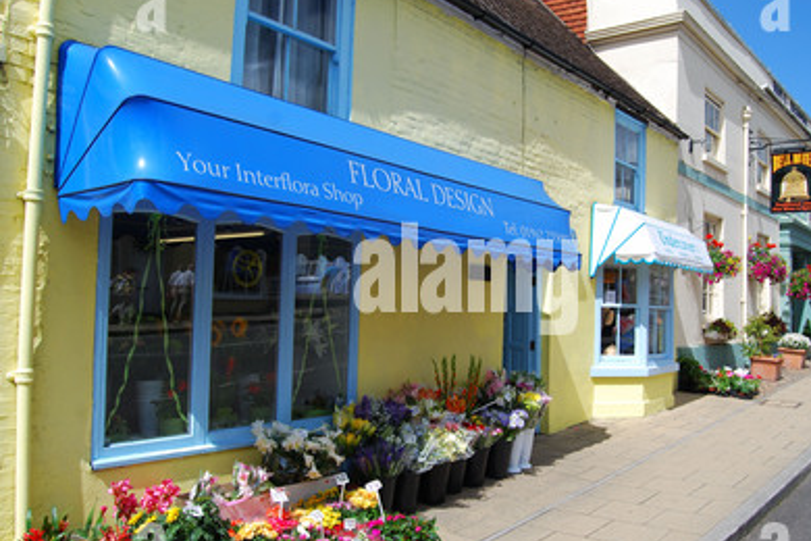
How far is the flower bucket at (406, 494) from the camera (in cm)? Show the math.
Edge pixels: (410, 469), (404, 513)
Actual size ≈ 34.9 cm
Apparent size = √((410 - 404)² + (513 - 469)²) = 44 px
Focal length ≈ 650 px
Distance = focal length · actual size / apparent size = 650 · 34.9 / 44 = 515.6 cm
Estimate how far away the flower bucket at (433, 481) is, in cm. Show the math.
Edge pixels: (436, 464), (431, 505)
Actual size ≈ 34.8 cm
Apparent size = √((436 - 431)² + (505 - 464)²) = 41 px
Distance = focal length · actual size / apparent size = 650 · 34.8 / 41 = 551.7 cm
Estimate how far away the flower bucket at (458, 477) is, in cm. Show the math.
Edge pixels: (459, 459), (455, 494)
Actual size ≈ 31.6 cm
Apparent size = √((459 - 455)² + (494 - 459)²) = 35 px
Distance = focal length · actual size / apparent size = 650 · 31.6 / 35 = 586.9 cm
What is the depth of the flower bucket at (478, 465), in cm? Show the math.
Edge pixels: (479, 448), (474, 487)
Actual size ≈ 36.9 cm
Apparent size = √((479 - 474)² + (487 - 448)²) = 39 px
Distance = focal length · actual size / apparent size = 650 · 36.9 / 39 = 615.0 cm
